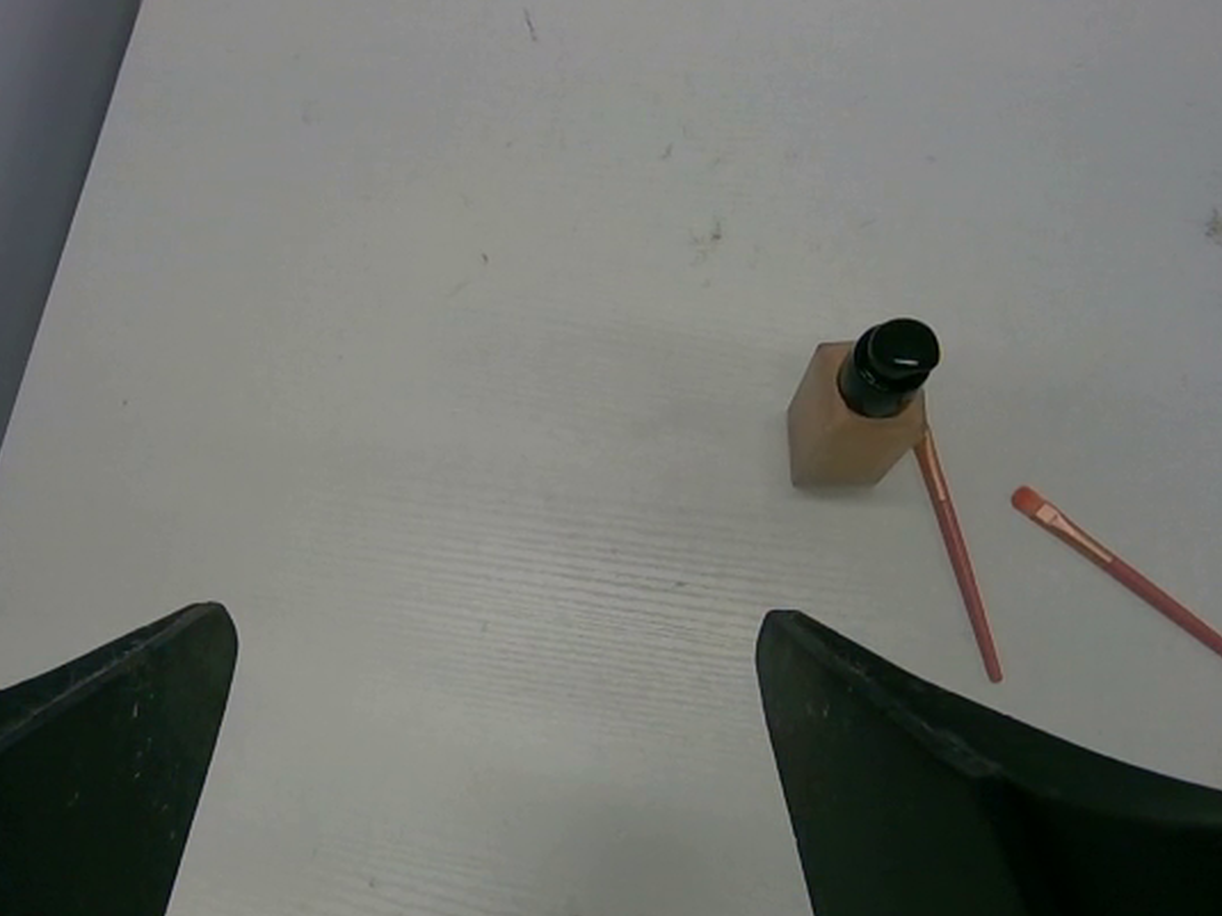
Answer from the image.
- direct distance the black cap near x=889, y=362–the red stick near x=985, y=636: 124 mm
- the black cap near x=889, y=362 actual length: 30 mm
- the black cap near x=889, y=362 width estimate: 21 mm
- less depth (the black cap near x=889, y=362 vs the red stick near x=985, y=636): the black cap
